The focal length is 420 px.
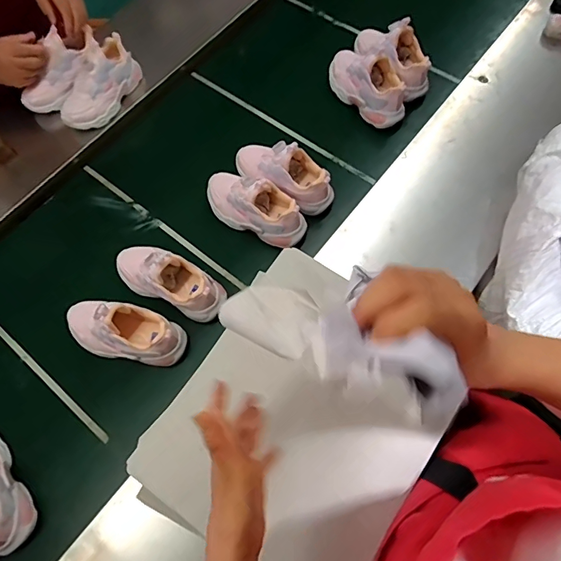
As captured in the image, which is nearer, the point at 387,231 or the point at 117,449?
the point at 117,449

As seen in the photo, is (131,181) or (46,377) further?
(131,181)

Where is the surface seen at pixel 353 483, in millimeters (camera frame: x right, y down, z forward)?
(85, 237, 494)

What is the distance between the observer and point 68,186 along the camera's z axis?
82.8 centimetres

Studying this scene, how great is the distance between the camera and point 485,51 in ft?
2.83

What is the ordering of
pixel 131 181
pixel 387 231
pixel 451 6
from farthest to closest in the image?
pixel 451 6 > pixel 131 181 > pixel 387 231

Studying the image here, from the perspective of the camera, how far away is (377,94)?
787 millimetres

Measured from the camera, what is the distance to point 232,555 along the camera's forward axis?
1.024ft

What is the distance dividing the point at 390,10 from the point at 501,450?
3.866 ft

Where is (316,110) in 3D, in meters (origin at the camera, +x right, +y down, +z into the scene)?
(0.074, -0.349, 0.865)

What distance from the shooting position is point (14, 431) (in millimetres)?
653

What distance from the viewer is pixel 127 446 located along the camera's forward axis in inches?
25.14

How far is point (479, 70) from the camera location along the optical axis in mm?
855

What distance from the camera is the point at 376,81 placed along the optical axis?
0.83 metres

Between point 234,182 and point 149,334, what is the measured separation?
292 millimetres

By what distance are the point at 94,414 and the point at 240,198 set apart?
41.2 cm

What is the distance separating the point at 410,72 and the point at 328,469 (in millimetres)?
704

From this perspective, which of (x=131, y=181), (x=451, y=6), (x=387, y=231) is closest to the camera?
(x=387, y=231)

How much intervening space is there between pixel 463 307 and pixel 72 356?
0.64m

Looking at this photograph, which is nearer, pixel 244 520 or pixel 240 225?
pixel 244 520

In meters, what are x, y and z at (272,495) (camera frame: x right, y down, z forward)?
(-0.009, 0.243, 0.478)

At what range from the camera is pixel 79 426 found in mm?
651

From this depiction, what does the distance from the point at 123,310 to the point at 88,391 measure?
0.500 feet
